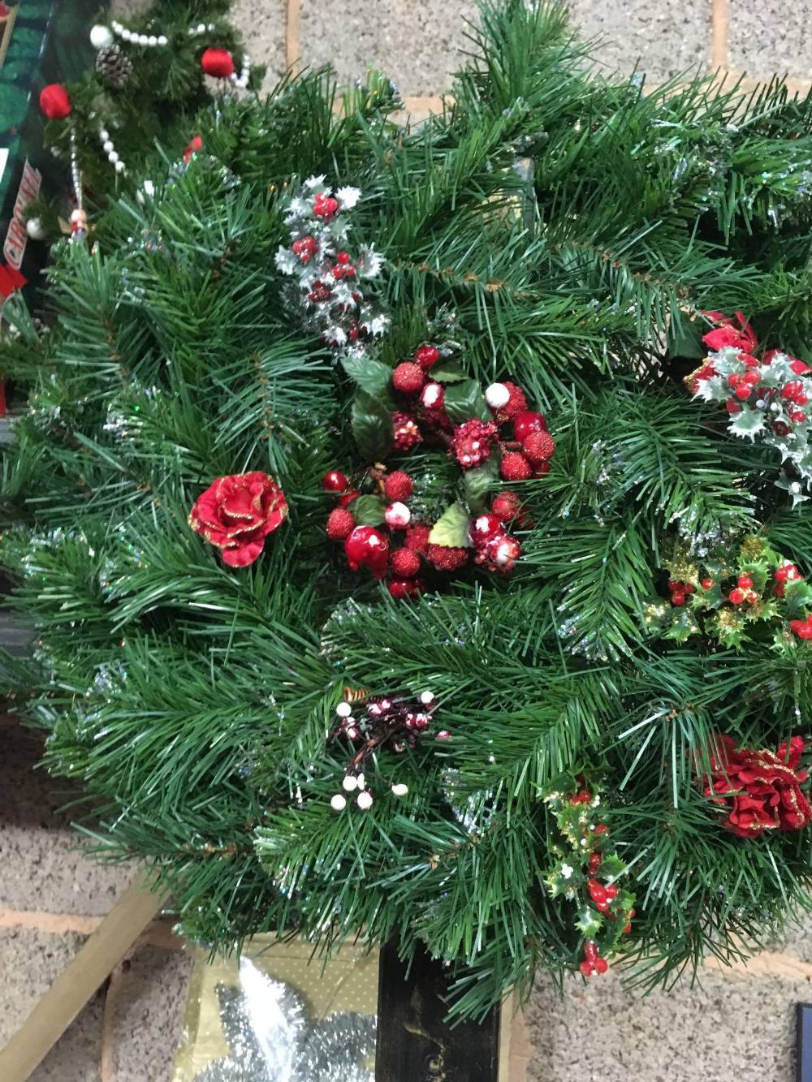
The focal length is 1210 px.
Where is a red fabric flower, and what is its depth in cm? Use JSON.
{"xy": [239, 515], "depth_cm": 78.4}
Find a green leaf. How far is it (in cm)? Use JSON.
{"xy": [373, 426], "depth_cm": 81.8}
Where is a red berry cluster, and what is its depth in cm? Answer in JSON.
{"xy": [412, 536], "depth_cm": 82.7}
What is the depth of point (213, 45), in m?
0.986
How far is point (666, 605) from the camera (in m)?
0.791
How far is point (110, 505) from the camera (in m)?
0.861
